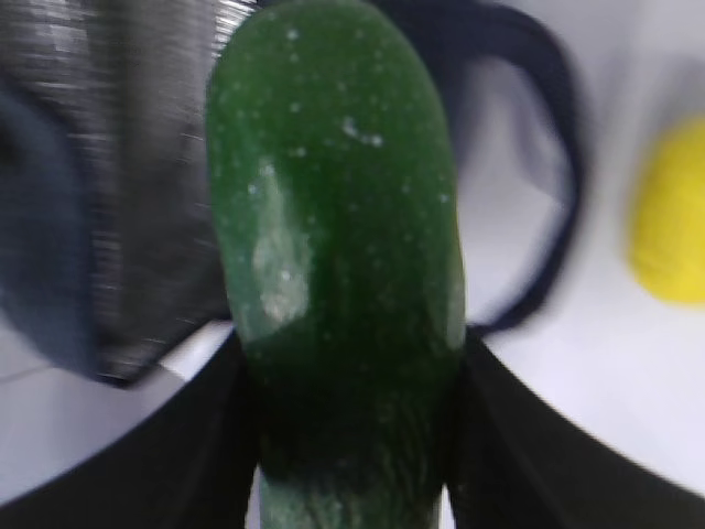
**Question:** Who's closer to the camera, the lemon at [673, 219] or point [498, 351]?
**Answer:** the lemon at [673, 219]

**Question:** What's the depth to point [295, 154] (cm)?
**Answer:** around 7.4cm

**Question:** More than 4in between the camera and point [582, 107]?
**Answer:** yes

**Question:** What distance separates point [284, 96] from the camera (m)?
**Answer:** around 0.074m

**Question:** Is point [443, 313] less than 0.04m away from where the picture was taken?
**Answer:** no

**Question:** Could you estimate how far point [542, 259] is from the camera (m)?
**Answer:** around 0.269m

